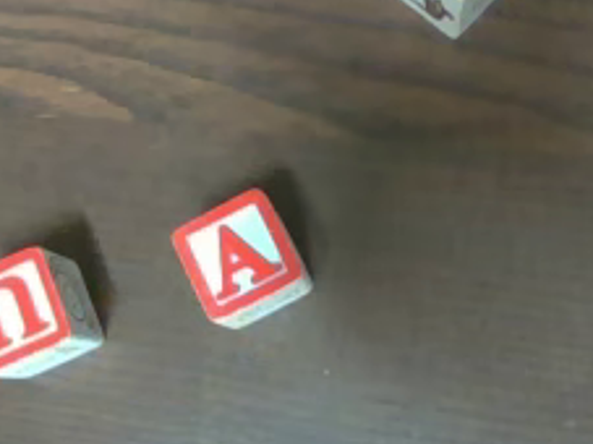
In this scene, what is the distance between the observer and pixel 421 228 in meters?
0.268

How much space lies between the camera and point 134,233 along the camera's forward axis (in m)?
0.279

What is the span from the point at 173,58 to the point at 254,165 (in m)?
0.048

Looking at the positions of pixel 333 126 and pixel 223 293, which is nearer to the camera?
pixel 223 293

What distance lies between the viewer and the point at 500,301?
0.855 ft

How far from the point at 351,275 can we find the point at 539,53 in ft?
0.307

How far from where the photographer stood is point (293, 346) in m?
0.265

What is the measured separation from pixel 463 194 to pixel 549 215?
0.089 ft

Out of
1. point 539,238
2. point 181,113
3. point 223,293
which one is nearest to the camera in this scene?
point 223,293

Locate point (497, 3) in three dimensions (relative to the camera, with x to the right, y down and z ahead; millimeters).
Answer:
(65, -71, 280)

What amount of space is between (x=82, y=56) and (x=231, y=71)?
0.053 metres

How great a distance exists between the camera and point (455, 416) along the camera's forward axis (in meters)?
0.255

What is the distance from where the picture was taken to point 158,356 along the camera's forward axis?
0.884ft

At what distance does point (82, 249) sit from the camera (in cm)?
28.0

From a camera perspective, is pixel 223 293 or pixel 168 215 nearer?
pixel 223 293

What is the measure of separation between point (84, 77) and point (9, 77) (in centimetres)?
2.8

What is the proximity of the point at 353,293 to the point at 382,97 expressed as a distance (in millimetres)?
65

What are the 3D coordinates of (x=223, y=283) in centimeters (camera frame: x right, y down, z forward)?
(-2.1, 1.7, 24.1)

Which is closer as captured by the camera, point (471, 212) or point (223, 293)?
point (223, 293)

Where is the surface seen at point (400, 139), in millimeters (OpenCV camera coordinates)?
(33, -26, 274)

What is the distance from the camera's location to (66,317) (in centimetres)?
24.6

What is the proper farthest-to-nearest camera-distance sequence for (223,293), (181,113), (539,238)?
(181,113), (539,238), (223,293)

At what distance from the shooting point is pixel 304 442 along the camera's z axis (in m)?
0.259
